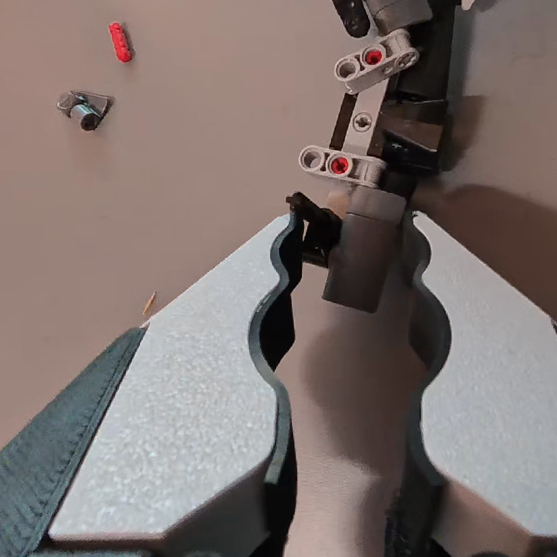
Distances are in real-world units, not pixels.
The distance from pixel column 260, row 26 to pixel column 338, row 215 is 84 millimetres.
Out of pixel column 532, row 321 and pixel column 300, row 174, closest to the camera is pixel column 532, row 321.
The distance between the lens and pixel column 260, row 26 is 194 millimetres.
